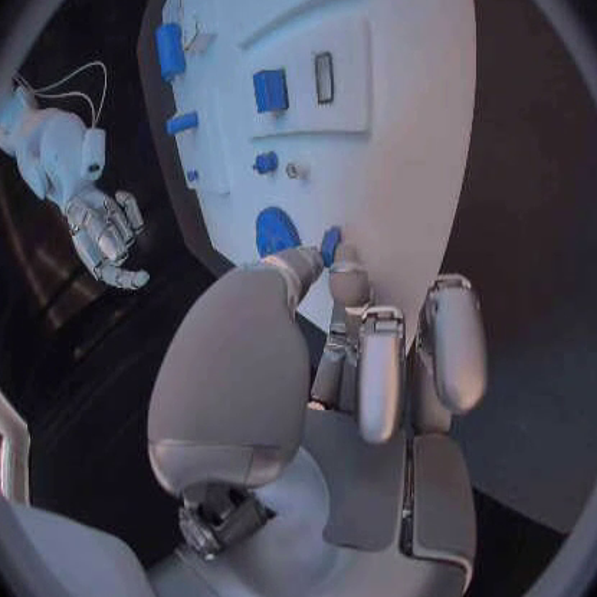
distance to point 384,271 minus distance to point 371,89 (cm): 5.9
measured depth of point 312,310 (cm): 23.0
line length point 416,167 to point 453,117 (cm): 3.1
